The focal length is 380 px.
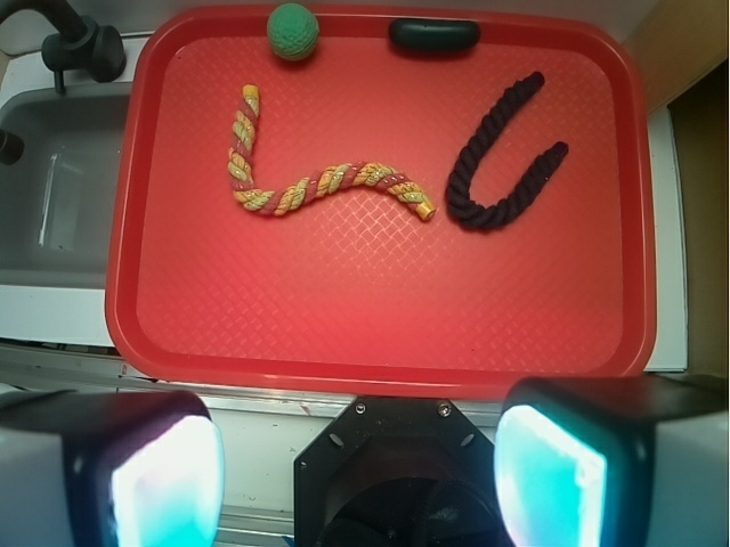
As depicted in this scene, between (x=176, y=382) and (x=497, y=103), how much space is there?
13.33 inches

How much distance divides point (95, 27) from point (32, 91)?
0.104 m

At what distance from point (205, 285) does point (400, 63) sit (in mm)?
241

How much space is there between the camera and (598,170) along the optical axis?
0.293m

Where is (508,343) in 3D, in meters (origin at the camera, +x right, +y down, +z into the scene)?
(0.122, 0.049, 0.281)

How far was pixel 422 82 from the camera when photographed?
11.93 inches

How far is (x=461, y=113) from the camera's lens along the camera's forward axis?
30.0cm

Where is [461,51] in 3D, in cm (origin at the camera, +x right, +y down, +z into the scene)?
(9.6, -19.0, 30.5)

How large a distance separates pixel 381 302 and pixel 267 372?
0.099m

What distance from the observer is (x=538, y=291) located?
0.933ft

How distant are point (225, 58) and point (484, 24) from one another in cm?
21.8

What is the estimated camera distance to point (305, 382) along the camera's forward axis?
0.273 m

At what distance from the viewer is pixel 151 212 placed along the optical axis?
299 millimetres

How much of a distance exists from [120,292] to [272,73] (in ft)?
0.706

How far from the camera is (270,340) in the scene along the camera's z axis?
0.939 ft

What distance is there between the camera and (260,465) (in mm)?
286

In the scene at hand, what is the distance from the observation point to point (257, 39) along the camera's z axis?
1.018 feet

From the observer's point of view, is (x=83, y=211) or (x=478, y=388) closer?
(x=478, y=388)

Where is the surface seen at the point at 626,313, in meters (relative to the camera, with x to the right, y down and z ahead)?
(0.216, 0.027, 0.278)
